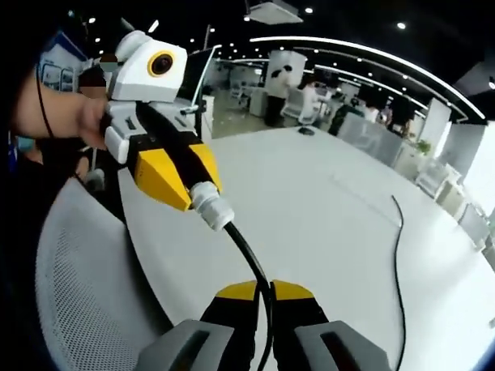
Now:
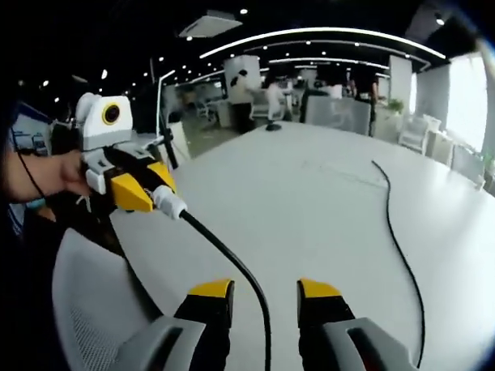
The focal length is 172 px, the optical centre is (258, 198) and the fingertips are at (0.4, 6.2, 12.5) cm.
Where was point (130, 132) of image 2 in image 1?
[175, 93]
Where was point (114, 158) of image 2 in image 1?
[147, 120]
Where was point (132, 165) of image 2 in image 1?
[170, 139]
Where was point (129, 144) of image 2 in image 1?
[169, 107]
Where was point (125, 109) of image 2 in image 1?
[180, 64]
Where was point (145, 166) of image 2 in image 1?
[186, 145]
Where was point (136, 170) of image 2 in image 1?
[174, 148]
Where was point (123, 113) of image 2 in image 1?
[175, 67]
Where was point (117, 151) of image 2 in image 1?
[153, 111]
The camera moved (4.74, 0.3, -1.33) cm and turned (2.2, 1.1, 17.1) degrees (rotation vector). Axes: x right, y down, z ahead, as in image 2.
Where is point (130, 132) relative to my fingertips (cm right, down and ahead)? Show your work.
Match in image 1: (175, 93)
Lens distortion: too large to triangulate
Depth by eye ≈ 17.4 cm
Right of the camera ≈ -17.7 cm
Down from the camera ≈ -9.0 cm
Offset = (right, down, depth) − fingertips = (-17.7, -9.0, 17.4) − (0.4, 6.2, 12.5) = (-18.1, -15.2, 4.9) cm
Would closing now pinch that exact spot? no
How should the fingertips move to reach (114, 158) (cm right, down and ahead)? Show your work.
Match in image 1: (147, 120)
Lens distortion: too large to triangulate
Depth by eye ≈ 15.1 cm
Right of the camera ≈ -17.7 cm
Down from the camera ≈ -4.9 cm
Offset = (right, down, depth) − fingertips = (-17.7, -4.9, 15.1) − (0.4, 6.2, 12.5) = (-18.1, -11.1, 2.6) cm
Would closing now pinch that exact spot? no
